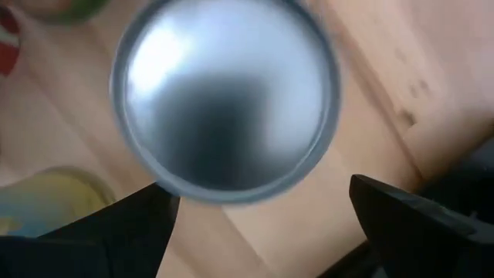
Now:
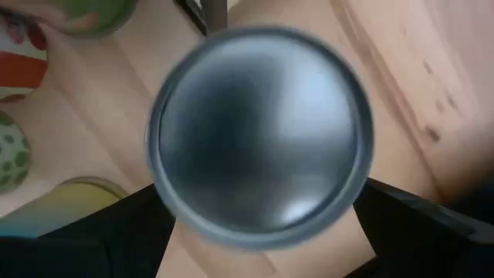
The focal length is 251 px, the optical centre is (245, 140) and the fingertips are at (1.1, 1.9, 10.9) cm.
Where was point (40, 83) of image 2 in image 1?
[12, 71]
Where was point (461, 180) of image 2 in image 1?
[437, 161]
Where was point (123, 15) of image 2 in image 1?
[98, 1]
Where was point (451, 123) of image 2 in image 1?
[424, 107]
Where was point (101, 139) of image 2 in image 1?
[77, 128]
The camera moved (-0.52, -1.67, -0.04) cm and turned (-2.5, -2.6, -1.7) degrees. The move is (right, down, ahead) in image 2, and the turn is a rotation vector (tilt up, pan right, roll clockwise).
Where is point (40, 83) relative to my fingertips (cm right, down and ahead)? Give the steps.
Same point in image 1: (12, 71)
Lens distortion: small
Without the rotation = (12, 71) rotated by (2.5, 2.6, 1.7) degrees = (32, 55)
Disparity in y = 55 - 83 = -28 px
Pixels from centre = 55 - 140 = -85 px
Depth = (focal length * move down - pixels from centre * move ahead) / disparity = (251 * (-1.67) - (-85) * (-0.04)) / (-28) = (-419.17 - 3.4) / (-28) = -422.57 / (-28) = 15.1 cm
Right of the camera ≈ -12.5 cm
Down from the camera ≈ -3.5 cm
From the fingertips = (right, down, depth) - fingertips = (-12.5, -3.5, 15.1) - (1.1, 1.9, 10.9) = (-13.6, -5.4, 4.2) cm
Between the fingers? no
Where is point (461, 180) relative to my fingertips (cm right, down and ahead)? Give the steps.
Same point in image 1: (437, 161)
Lens distortion: small
Without the rotation = (437, 161) rotated by (2.5, 2.6, 1.7) degrees = (454, 157)
Disparity in y = 157 - 180 = -23 px
Pixels from centre = 157 - 140 = 17 px
Depth = (focal length * move down - pixels from centre * move ahead) / disparity = (251 * (-1.67) - 17 * (-0.04)) / (-23) = (-419.17 - (-0.68)) / (-23) = -418.49 / (-23) = 18.2 cm
Right of the camera ≈ 15.9 cm
Down from the camera ≈ 2.9 cm
From the fingertips = (right, down, depth) - fingertips = (15.9, 2.9, 18.2) - (1.1, 1.9, 10.9) = (14.8, 1.0, 7.3) cm
Between the fingers? no
